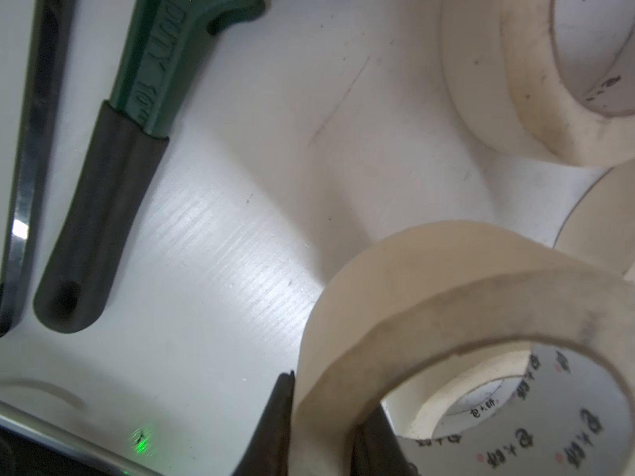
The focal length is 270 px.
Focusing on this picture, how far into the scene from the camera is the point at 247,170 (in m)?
0.125

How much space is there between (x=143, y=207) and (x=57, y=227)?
0.040 meters

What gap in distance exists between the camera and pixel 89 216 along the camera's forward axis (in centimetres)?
11.3

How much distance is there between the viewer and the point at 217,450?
0.629 ft

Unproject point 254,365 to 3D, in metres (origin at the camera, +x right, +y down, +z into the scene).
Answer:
(-0.039, 0.074, 0.167)

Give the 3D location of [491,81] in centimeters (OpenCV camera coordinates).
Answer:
(6.4, -5.4, 9.6)

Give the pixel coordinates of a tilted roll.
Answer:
[459,296]

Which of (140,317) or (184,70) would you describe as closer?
(184,70)

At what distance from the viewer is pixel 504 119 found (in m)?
0.102

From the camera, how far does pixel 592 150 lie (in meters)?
0.102

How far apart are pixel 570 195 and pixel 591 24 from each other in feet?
0.254

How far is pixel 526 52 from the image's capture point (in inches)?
3.46

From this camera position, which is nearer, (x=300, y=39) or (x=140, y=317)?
(x=300, y=39)

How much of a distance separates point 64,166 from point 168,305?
2.95 inches

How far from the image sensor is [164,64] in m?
0.097

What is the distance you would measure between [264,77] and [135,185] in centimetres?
6.8

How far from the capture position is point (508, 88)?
0.092 meters

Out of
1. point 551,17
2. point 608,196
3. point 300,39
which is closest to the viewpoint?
point 551,17
